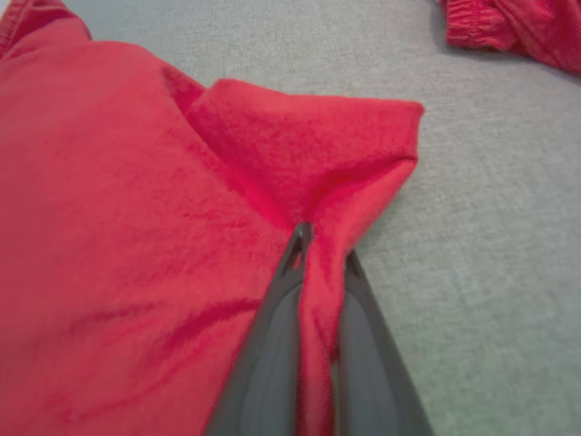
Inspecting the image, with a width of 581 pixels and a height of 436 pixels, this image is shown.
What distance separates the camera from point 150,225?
0.08 meters

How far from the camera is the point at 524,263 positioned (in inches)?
3.55

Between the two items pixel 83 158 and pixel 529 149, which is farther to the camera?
pixel 529 149

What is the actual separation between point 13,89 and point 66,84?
2.4 centimetres

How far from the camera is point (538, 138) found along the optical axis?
117 millimetres

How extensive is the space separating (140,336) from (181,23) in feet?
0.69

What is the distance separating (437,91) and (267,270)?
0.12 m

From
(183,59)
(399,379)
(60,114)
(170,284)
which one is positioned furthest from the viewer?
(183,59)

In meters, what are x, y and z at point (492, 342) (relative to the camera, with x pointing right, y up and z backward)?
(0.059, -0.037, -0.081)

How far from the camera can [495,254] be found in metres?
0.09

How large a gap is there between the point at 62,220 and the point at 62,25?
12.1cm

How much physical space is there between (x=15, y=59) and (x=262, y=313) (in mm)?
149

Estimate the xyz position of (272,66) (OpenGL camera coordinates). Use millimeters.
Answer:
(-10, 82, -162)

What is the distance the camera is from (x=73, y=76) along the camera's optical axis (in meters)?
0.11

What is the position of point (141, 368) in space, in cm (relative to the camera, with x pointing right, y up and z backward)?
(-3.4, -3.5, -7.2)

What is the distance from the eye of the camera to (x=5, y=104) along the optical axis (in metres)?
0.11

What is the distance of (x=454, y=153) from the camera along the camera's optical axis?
0.12 metres

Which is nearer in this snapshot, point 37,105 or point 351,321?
point 351,321

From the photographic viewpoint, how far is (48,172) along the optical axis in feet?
0.28

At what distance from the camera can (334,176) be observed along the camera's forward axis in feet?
0.29

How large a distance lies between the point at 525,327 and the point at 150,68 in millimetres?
149

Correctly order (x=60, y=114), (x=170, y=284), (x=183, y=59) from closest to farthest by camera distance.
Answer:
(x=170, y=284)
(x=60, y=114)
(x=183, y=59)

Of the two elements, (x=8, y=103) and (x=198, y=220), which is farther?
(x=8, y=103)
